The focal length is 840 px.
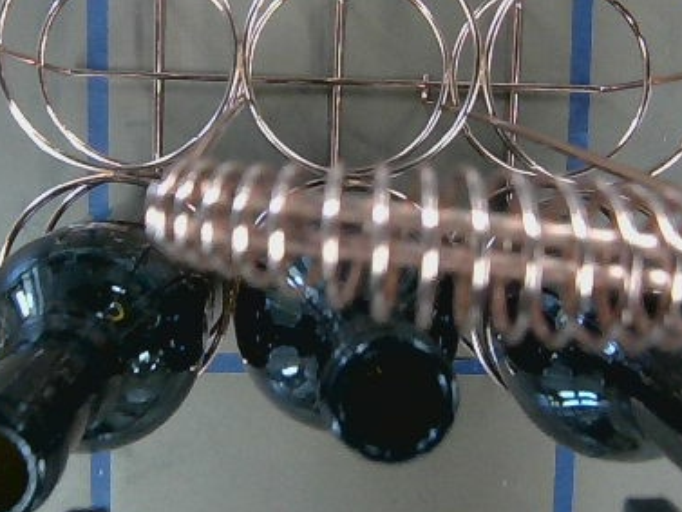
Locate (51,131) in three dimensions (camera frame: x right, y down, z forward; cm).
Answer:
(-14.2, -6.1, 40.3)

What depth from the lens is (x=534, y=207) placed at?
0.10 meters

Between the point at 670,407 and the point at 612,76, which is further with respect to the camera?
the point at 612,76

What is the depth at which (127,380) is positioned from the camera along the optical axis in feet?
0.78

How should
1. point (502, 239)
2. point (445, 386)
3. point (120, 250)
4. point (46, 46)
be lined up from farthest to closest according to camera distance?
point (46, 46) > point (120, 250) > point (445, 386) > point (502, 239)

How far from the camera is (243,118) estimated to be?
40.6cm

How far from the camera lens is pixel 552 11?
0.41m

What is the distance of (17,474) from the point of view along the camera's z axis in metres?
0.17

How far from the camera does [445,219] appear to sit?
0.10 metres

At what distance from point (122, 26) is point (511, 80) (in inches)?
7.57

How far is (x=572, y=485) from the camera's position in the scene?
1.461 ft

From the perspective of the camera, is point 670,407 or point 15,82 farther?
point 15,82

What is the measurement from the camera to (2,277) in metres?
0.26

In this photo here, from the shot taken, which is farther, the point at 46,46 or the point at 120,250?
the point at 46,46

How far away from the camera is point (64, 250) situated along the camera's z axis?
25.0 centimetres

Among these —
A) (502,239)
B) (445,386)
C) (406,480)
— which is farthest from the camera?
(406,480)

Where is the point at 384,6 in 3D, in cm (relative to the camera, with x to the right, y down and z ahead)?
(2.1, -12.2, 40.2)

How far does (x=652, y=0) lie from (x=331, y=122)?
168mm

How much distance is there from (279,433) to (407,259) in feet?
1.15

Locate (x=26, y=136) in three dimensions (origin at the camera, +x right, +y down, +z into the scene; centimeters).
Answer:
(-15.5, -5.9, 40.2)

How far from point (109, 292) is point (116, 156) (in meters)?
0.18

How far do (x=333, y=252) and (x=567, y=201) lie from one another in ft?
0.10

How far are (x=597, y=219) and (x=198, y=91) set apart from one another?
1.070 ft
